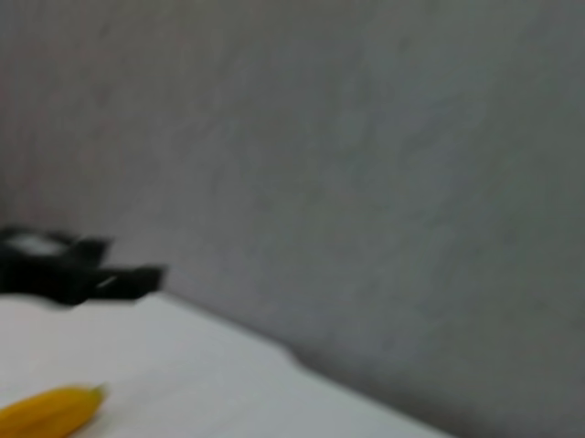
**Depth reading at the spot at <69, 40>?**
84.1 centimeters

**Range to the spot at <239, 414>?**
52.1 centimeters

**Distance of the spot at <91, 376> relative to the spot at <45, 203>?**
45.6 centimeters

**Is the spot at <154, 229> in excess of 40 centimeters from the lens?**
Yes

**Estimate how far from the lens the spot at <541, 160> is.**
48.6 centimeters

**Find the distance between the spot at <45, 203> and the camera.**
92.0 centimeters

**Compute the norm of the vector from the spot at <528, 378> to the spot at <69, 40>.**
76.7 centimeters

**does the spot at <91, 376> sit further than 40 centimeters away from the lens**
Yes

